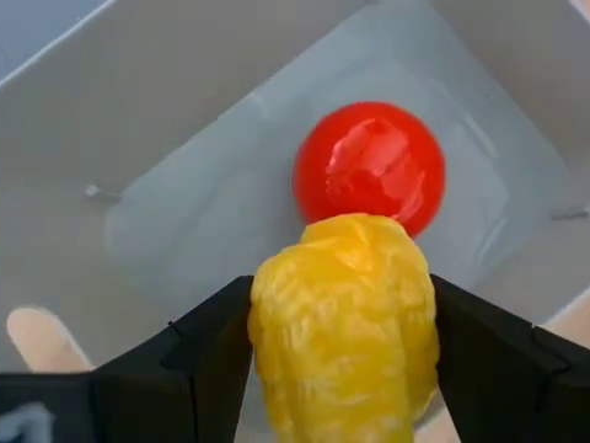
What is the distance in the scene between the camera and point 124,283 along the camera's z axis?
0.574 ft

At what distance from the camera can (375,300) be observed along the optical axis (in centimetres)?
8.7

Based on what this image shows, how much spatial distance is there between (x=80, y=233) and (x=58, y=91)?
6.5 cm

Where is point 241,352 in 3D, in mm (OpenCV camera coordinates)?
(-12, 28, 86)

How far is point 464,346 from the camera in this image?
8.0cm

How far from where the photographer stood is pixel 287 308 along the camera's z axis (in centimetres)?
8.7

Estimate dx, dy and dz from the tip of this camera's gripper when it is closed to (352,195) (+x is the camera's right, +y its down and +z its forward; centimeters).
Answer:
(0.9, -2.9, 3.4)

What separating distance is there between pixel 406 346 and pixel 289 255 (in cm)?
3.3

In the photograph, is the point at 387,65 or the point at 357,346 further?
the point at 387,65

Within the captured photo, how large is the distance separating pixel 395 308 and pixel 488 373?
0.02 meters

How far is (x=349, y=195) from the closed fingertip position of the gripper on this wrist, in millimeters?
45

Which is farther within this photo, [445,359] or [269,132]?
[269,132]

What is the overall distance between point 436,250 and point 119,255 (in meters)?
0.14

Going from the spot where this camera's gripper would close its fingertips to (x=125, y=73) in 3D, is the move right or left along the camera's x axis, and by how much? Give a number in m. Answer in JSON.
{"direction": "left", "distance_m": 0.066}

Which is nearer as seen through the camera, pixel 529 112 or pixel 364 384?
pixel 364 384

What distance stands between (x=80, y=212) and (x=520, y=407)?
163mm

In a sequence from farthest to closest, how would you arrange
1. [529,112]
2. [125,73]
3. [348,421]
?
[529,112] > [125,73] > [348,421]

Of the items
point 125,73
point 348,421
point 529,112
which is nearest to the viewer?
point 348,421

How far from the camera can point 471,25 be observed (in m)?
0.17

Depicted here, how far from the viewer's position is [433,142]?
0.496 feet

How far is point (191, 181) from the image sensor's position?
0.19 metres

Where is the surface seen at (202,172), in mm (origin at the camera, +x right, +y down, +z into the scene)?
(-44, -23, 188)

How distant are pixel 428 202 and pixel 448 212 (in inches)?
1.70

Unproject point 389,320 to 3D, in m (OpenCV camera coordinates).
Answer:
(0.020, 0.021, 0.086)

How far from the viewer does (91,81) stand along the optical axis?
0.406 ft

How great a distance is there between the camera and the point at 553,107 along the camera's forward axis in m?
0.17

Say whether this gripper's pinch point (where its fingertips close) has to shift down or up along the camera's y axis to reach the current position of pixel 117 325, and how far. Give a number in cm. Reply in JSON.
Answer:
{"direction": "down", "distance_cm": 2.1}
